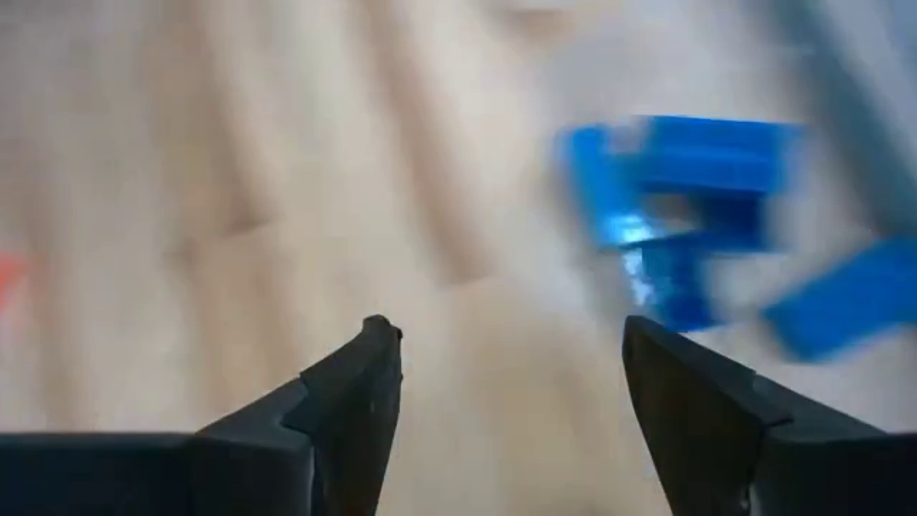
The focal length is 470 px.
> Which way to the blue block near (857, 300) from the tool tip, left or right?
Right, as far as I can tell.
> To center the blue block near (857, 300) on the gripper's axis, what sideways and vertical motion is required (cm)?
Shift 16 cm to the right and 3 cm down.
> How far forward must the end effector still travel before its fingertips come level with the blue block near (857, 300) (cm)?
9 cm from the fingertips.
